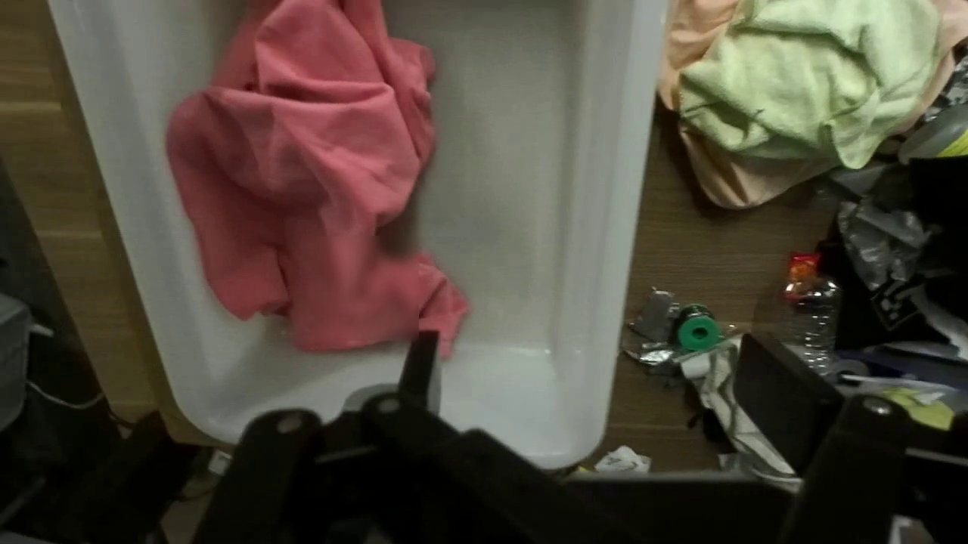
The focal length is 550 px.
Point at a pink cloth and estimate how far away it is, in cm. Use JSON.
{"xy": [300, 140], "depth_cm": 27.5}
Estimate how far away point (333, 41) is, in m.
0.29
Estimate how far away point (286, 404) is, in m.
0.38
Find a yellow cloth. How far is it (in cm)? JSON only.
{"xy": [808, 80], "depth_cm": 49.3}
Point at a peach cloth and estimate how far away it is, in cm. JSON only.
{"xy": [741, 180], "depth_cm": 57.4}
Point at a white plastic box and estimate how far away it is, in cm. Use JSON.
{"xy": [542, 89], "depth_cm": 33.8}
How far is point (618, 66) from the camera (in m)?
0.26
